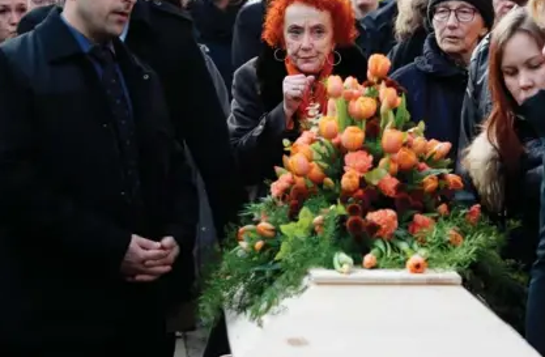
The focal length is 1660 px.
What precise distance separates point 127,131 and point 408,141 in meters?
0.82

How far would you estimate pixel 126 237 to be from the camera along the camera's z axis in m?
4.81

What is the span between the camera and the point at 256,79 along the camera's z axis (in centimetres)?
596

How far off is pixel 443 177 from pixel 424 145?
0.36 feet

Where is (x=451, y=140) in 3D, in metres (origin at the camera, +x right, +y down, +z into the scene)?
(0.60, -0.13, 5.59)

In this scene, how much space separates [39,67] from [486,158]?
1.30 m

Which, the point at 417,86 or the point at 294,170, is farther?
the point at 417,86

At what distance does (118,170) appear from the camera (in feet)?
15.9

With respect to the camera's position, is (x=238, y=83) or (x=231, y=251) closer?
(x=231, y=251)

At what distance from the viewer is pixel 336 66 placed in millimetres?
5842

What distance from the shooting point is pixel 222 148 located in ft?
18.6

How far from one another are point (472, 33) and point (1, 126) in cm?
183

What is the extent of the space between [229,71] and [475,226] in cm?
491

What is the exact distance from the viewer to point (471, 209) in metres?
4.78

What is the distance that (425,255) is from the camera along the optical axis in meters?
4.39

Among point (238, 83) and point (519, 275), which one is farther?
point (238, 83)

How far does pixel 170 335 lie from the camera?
205 inches

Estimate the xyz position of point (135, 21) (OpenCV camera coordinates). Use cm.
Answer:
(-48, -55, 584)

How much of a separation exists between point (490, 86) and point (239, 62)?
3674 mm

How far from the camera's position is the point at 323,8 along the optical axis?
578 centimetres

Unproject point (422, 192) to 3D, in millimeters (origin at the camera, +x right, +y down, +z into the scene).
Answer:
(431, 41, 4755)
